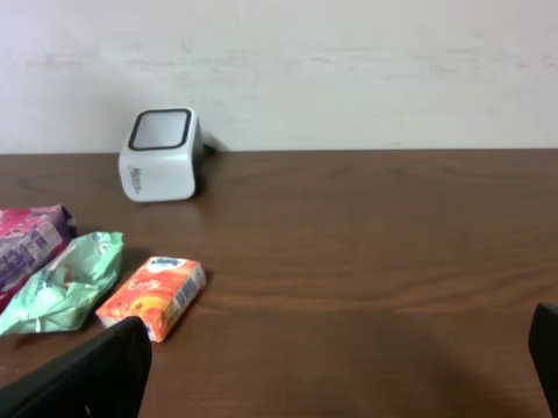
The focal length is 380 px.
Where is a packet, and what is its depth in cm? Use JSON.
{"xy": [49, 308], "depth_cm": 28.0}
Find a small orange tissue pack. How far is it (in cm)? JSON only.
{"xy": [152, 297], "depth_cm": 29.5}
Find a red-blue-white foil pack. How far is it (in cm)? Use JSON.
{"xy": [15, 238], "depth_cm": 31.9}
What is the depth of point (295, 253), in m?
0.390
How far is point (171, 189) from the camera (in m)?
0.472
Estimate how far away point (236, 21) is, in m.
0.524
